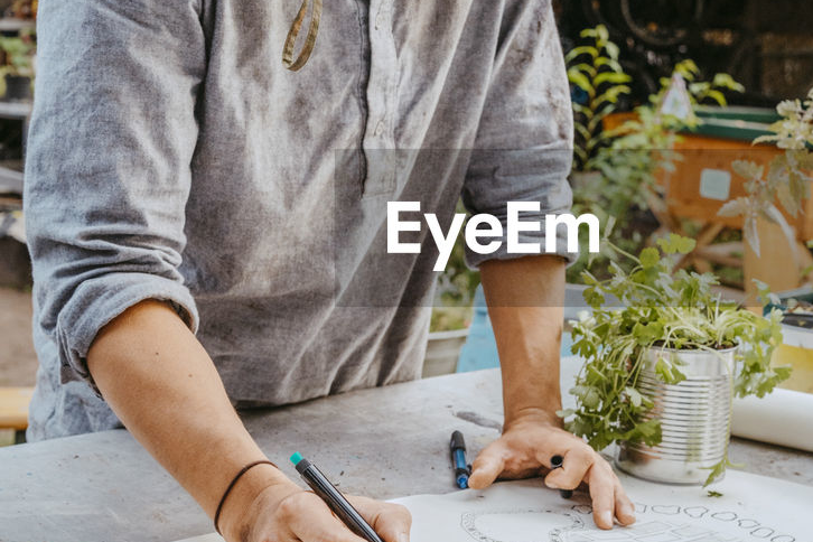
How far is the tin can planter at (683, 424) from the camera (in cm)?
122.9
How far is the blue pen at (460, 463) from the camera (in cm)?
124.3
